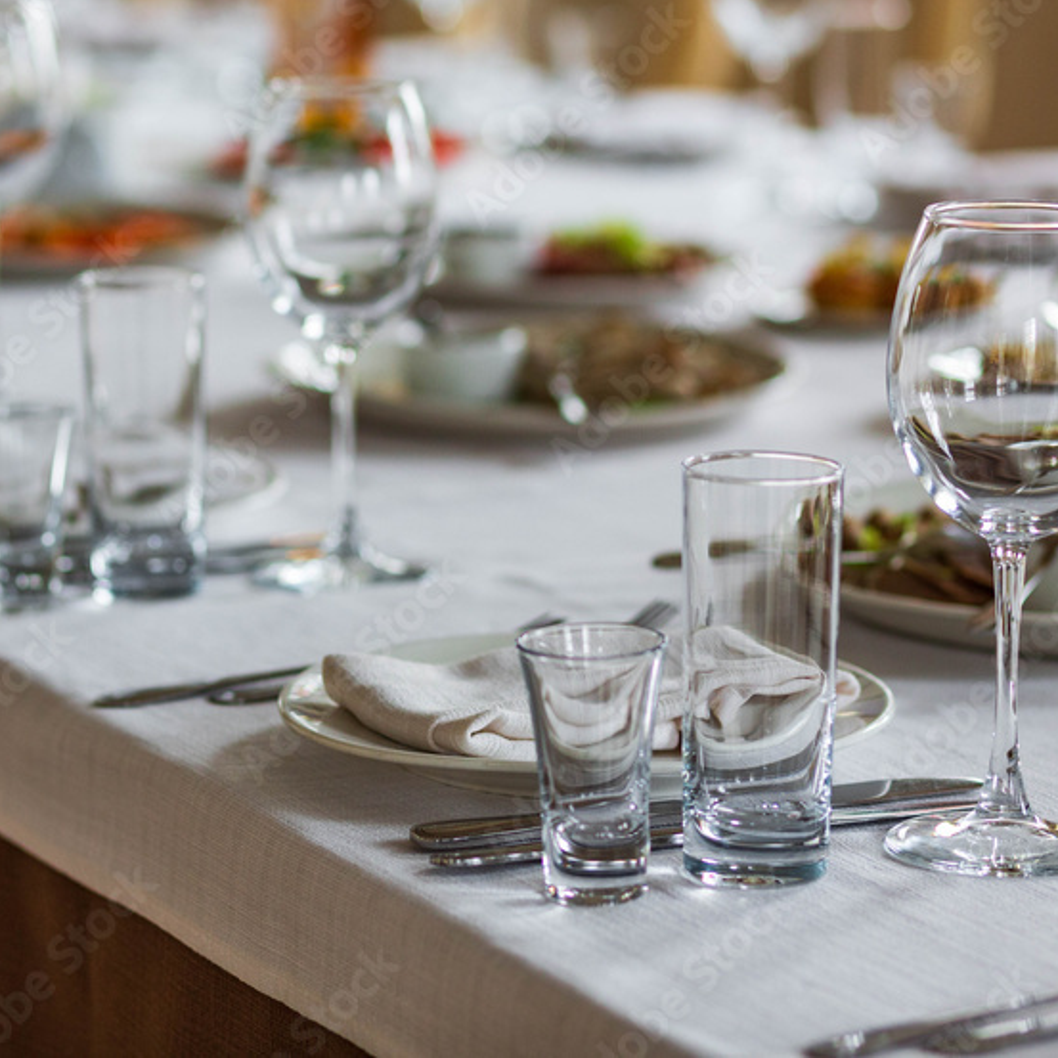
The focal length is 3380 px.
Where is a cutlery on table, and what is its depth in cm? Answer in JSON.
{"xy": [672, 829], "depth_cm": 105.7}
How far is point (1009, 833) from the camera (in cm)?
104.9
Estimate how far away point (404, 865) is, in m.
1.036
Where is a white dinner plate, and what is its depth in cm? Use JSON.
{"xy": [504, 771], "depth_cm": 107.3}
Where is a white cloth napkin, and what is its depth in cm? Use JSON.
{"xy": [502, 693], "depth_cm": 112.2}
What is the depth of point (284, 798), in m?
1.092
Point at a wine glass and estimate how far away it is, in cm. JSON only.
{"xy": [1011, 456], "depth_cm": 102.6}
